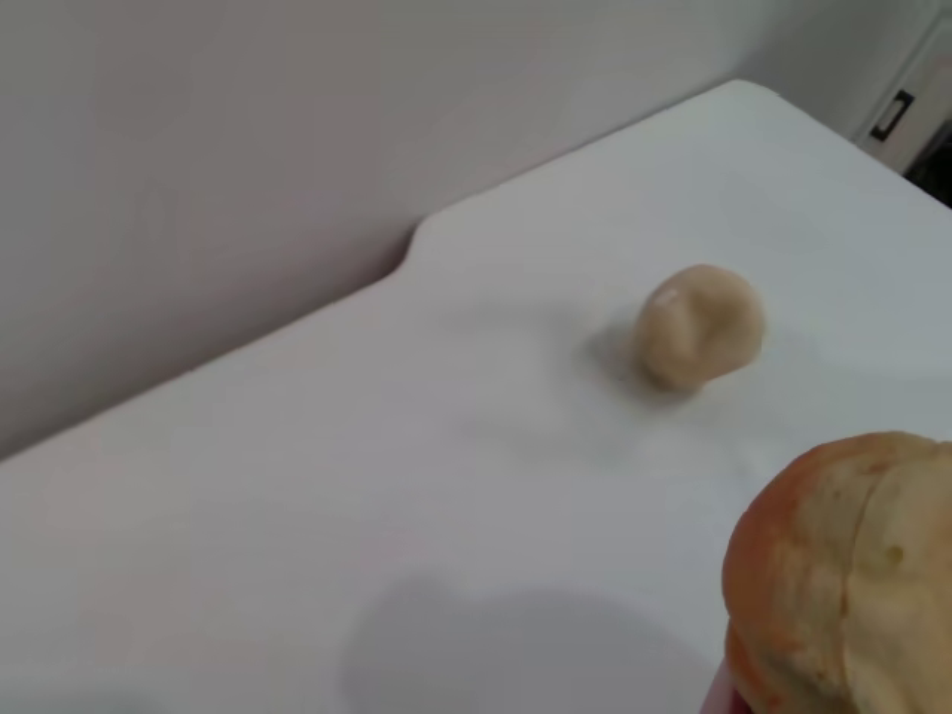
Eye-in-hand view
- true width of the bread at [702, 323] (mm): 62
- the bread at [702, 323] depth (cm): 42.8
